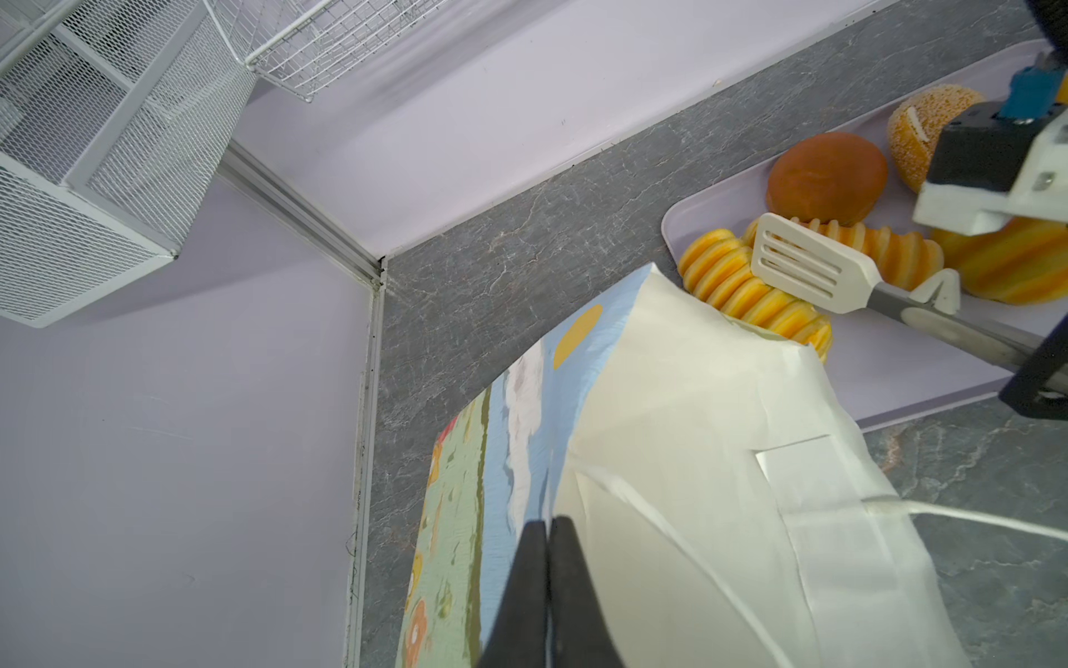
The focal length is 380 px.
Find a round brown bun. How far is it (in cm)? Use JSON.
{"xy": [829, 177], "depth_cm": 33.7}
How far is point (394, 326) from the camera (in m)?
0.561
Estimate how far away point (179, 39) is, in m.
0.296
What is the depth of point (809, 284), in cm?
28.6
